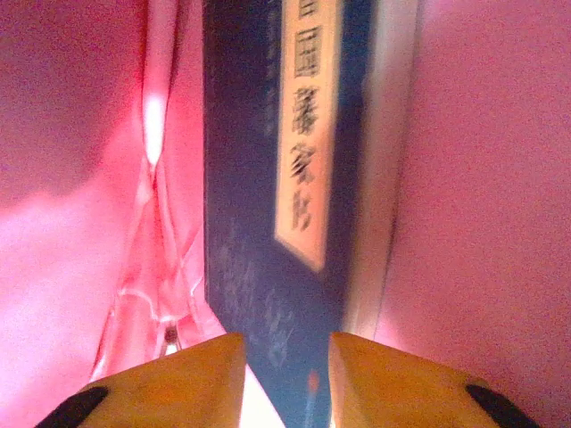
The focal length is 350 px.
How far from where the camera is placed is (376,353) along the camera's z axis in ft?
0.253

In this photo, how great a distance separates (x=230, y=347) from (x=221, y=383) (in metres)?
0.015

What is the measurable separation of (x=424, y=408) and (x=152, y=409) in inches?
1.80

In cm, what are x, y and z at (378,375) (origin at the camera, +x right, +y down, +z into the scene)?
(1.8, 3.1, 6.9)

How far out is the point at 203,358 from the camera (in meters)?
0.075

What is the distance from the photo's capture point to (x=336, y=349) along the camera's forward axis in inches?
3.26

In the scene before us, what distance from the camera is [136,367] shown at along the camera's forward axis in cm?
7.2

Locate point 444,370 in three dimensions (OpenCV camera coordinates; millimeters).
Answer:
(32, 31, 70)

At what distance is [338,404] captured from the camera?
8.3cm

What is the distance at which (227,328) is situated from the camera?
7.31 inches

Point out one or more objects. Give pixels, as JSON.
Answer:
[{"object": "dark blue book", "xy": [268, 223]}]

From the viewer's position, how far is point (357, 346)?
3.17 inches

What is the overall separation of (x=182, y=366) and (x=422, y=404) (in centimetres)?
4.7

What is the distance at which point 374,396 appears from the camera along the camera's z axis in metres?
0.062
